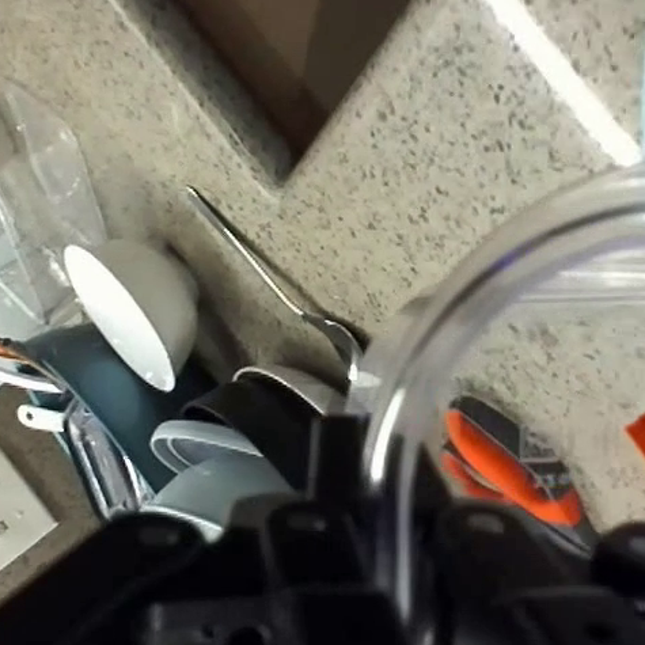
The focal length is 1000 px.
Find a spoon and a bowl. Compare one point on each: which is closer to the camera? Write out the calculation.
Spoon: at (332, 327), depth ≈ 56.8 cm
Bowl: at (132, 284), depth ≈ 67.3 cm
Depths: 56.8 < 67.3
Answer: spoon
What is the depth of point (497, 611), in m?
0.108
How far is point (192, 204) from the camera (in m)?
0.640
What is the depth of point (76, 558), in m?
0.119
